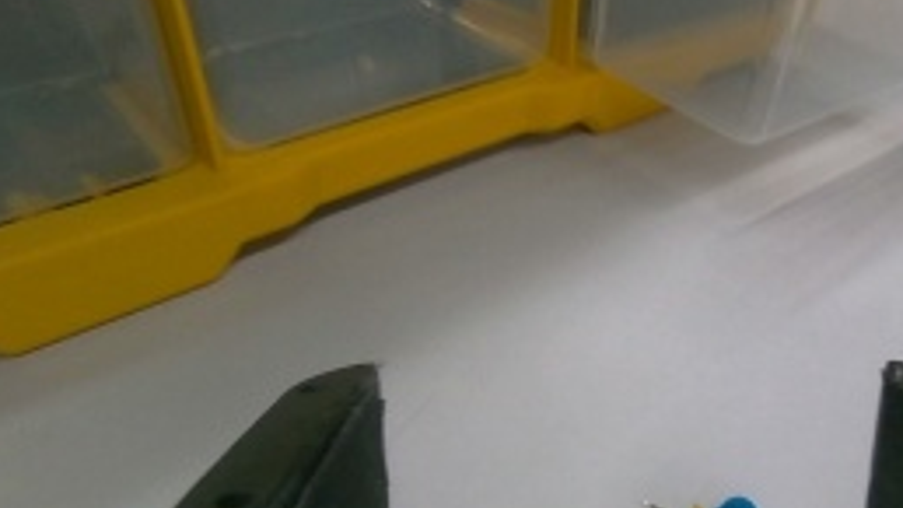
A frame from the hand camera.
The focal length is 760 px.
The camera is 0.130 m above the work surface.
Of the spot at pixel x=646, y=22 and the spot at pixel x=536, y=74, the spot at pixel x=536, y=74 is lower.
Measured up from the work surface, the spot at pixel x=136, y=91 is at 0.046 m.
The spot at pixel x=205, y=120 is 0.039 m above the work surface.
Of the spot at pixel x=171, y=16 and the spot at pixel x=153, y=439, the spot at pixel x=171, y=16 is higher.
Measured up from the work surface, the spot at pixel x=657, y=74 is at 0.034 m.
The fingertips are 0.047 m off the work surface.
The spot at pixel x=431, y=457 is 0.000 m above the work surface.
